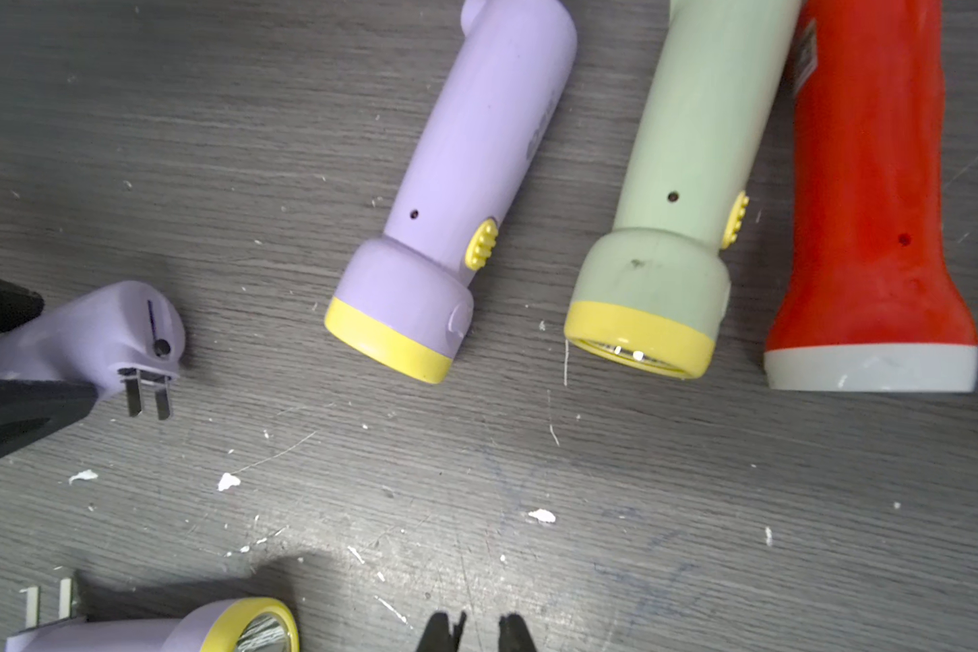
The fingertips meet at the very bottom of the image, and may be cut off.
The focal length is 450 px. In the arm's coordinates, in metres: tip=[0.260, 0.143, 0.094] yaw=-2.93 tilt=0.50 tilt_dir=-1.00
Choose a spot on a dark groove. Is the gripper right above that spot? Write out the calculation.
Dark groove: pixel (151, 320)
Spot straight below the gripper: (529, 516)
Error right in the image ≈ -0.144 m
Error up in the image ≈ 0.071 m
Image right, in the arm's axes = (cos(yaw), sin(yaw)) = (cos(-2.93), sin(-2.93)) = (-0.978, -0.210)
Image up, in the arm's axes = (-sin(yaw), cos(yaw)) = (0.210, -0.978)
Move = error right × image right + error up × image up = -0.144 × (-0.978, -0.210) + 0.071 × (0.210, -0.978) = (0.156, -0.039) m
New position = tip + move = (0.260, 0.143) + (0.156, -0.039) = (0.416, 0.104) m
Length of the move = √(0.156² + (-0.039)²) = 0.161 m
Lined up (within 0.02 m)? 0.161 ≥ 0.02, so no
